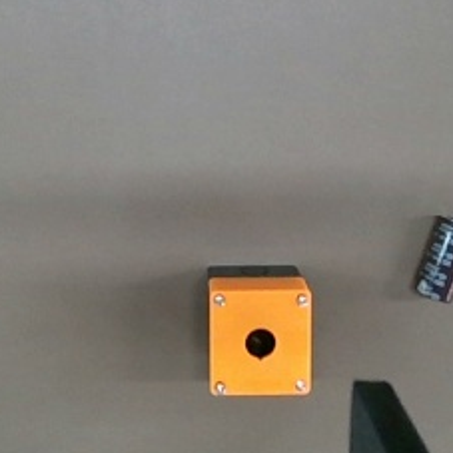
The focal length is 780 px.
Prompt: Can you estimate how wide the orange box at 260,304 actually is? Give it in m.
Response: 0.071m

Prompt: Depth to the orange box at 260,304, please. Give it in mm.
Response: 548mm

